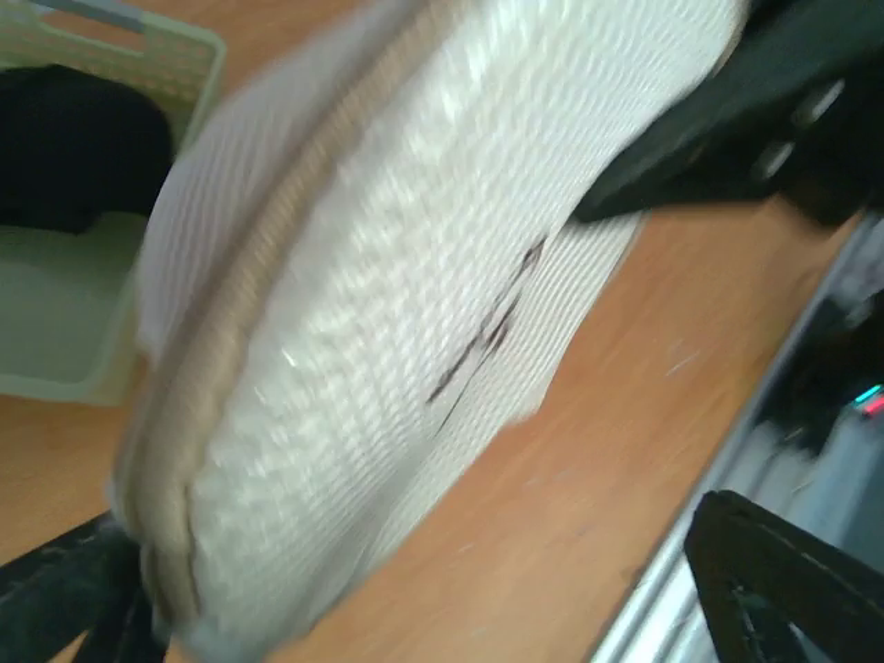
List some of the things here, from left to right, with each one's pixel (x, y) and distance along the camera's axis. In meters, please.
green plastic basket: [68, 329], 0.382 m
black cloth: [76, 147], 0.378 m

